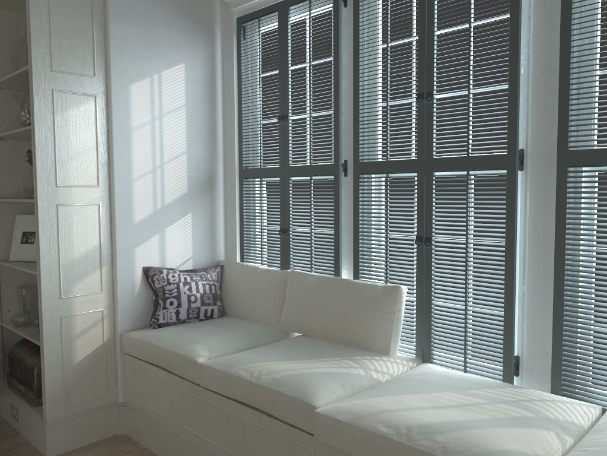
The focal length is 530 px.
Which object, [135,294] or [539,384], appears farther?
[135,294]

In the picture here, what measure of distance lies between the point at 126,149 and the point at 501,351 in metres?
2.27

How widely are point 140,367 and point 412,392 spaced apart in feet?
5.36

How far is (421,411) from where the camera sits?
187 cm

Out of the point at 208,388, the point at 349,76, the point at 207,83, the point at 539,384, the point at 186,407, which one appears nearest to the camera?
the point at 539,384

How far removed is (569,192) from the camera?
2032mm

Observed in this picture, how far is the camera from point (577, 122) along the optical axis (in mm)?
2070

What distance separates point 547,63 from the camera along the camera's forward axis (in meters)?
2.11

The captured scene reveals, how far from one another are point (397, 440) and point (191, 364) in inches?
47.6

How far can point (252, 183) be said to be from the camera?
11.3 ft

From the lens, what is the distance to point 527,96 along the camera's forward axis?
2.19 m

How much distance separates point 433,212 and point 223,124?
1.70 metres

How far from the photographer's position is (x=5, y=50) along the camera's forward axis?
11.3 ft

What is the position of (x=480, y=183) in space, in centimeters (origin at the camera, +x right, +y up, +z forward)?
(77, 20, 229)

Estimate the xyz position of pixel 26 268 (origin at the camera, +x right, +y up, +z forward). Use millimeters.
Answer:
(-1647, -238, 3124)

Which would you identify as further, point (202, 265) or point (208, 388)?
point (202, 265)

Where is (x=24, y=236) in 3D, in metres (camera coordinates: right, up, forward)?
(-1.83, -0.05, 3.44)

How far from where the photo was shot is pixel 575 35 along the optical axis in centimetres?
199

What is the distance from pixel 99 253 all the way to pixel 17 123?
1.24m

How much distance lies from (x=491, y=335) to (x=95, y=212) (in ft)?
7.17

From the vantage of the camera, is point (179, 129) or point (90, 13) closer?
point (90, 13)

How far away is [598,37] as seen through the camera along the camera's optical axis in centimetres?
200

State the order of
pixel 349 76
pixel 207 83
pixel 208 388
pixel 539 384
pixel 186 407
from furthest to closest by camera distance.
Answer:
pixel 207 83, pixel 349 76, pixel 186 407, pixel 208 388, pixel 539 384
